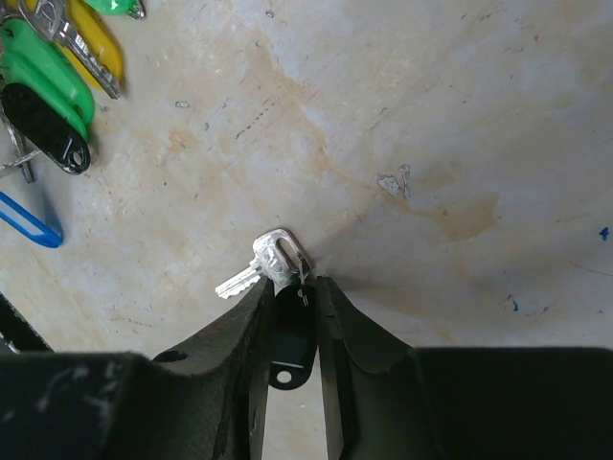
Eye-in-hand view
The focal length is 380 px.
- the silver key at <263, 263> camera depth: 16 centimetres
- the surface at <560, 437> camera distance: 3 centimetres
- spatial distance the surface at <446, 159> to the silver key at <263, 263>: 8 centimetres
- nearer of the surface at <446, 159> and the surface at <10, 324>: The surface at <446, 159>
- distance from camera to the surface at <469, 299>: 13 centimetres
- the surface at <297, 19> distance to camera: 12 centimetres
